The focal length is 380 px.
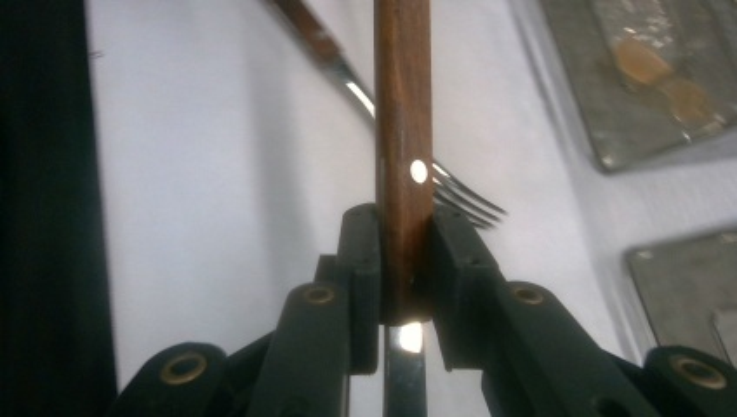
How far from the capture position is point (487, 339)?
0.066m

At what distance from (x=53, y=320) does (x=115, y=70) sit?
9.3cm

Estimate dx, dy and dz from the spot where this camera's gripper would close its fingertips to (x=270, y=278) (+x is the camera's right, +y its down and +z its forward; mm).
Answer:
(-46, 20, 31)

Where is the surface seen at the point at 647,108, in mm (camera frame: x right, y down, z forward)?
(143, -51, 192)

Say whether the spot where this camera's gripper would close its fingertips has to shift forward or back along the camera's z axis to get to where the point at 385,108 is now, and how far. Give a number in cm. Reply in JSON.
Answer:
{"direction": "back", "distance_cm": 2.8}

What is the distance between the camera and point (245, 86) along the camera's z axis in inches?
6.35

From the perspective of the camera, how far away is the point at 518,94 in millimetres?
218

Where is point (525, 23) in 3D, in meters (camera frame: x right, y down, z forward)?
(0.100, -0.118, 0.238)

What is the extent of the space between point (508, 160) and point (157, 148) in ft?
0.544

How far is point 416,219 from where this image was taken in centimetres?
7.7

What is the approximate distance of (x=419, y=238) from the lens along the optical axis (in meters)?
0.078

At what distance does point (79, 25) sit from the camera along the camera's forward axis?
0.144 m

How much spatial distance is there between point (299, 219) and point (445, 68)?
11.8 centimetres

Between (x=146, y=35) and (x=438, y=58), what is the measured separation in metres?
0.139

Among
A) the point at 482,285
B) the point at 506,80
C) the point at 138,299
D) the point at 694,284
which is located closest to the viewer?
the point at 482,285

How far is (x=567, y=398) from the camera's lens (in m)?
0.047

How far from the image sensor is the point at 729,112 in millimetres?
164

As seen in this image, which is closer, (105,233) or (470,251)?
(470,251)

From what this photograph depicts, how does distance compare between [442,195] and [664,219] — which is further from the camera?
[664,219]

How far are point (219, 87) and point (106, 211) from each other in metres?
0.065

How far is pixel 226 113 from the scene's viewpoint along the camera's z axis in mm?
155

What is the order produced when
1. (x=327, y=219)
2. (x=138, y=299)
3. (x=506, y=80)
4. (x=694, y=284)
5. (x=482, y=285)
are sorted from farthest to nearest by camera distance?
(x=506, y=80)
(x=694, y=284)
(x=327, y=219)
(x=138, y=299)
(x=482, y=285)

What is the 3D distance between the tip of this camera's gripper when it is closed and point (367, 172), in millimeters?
63

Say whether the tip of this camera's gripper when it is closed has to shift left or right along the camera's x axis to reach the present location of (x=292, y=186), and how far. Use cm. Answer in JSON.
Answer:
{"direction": "left", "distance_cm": 4.0}

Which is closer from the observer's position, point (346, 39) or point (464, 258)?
point (464, 258)

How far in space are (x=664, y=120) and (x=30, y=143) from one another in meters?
0.271

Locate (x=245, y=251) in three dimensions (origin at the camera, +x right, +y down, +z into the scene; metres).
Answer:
(-0.046, 0.016, 0.143)
